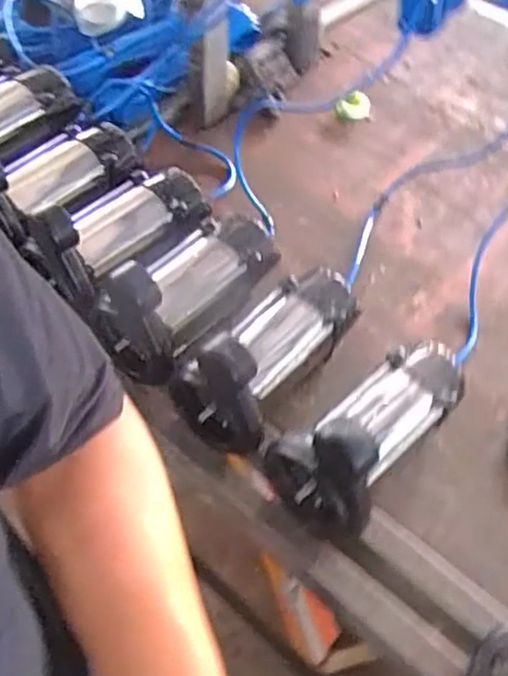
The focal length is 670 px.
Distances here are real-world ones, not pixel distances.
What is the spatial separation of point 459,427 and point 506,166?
1.643 feet

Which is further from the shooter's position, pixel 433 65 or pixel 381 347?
pixel 433 65

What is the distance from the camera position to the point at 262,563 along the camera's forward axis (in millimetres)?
1214

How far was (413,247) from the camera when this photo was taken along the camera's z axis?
979mm

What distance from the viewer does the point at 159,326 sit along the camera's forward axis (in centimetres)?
72.3

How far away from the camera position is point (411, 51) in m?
1.178

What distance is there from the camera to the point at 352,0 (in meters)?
1.260

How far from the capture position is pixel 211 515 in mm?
738

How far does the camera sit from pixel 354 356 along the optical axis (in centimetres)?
88.5

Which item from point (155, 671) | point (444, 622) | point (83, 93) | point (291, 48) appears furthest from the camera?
point (291, 48)

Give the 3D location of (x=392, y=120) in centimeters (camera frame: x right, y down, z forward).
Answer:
(23.1, -36.0, 112.7)

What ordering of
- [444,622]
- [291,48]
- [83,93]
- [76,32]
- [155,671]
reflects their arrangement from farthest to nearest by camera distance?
1. [291,48]
2. [76,32]
3. [83,93]
4. [444,622]
5. [155,671]

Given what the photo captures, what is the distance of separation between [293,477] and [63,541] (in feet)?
1.091

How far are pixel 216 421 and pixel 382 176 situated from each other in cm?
49.7

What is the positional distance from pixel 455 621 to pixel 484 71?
3.047ft

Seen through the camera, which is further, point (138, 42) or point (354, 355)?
point (138, 42)

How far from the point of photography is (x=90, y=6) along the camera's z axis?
1.072 metres

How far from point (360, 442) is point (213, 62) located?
640 mm

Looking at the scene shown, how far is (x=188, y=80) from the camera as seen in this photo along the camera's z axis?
3.367ft

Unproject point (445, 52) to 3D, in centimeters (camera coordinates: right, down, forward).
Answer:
(33.3, -49.2, 117.5)

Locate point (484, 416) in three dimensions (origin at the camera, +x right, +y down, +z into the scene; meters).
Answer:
(0.272, 0.093, 0.782)

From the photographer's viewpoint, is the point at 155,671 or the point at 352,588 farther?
the point at 352,588

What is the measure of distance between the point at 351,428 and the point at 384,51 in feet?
2.637
